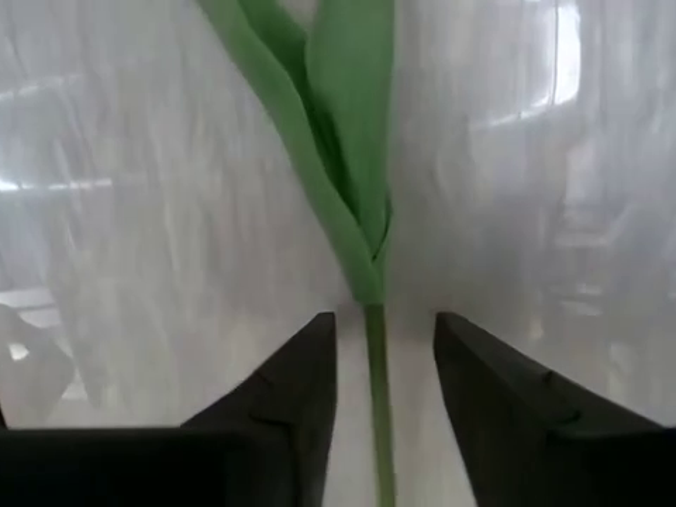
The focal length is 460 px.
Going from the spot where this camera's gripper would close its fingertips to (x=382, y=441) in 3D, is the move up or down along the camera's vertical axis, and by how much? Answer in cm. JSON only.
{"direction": "down", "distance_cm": 3.1}

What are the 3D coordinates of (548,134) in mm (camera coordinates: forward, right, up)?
(96, 45, 25)

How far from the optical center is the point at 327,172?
98mm

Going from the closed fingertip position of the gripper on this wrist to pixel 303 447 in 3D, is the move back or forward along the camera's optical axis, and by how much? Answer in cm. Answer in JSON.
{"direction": "back", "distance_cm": 3.2}

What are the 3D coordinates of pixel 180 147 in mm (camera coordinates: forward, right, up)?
(106, -37, 25)

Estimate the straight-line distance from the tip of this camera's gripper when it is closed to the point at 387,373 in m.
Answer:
0.013

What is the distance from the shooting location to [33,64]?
0.345 ft

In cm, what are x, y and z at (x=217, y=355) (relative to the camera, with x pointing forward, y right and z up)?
(12.0, -3.2, -2.7)

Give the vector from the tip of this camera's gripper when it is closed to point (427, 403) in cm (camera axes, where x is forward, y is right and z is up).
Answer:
(0.8, 1.1, -2.0)

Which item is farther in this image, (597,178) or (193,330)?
(193,330)

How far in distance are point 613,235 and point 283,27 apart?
8.5 centimetres

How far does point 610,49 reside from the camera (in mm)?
91

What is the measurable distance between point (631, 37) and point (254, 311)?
0.336 feet

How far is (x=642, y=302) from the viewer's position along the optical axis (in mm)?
104

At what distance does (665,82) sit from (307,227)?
0.266 ft

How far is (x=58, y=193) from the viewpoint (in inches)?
4.45

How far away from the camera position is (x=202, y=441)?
0.122ft

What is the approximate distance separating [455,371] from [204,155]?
74mm

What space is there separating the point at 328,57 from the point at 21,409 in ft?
0.432

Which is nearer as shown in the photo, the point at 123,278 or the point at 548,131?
the point at 548,131

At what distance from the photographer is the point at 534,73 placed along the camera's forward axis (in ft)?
0.307

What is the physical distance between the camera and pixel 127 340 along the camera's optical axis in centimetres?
12.2

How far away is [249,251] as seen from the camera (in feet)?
0.365

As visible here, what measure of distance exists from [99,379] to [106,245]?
0.131ft
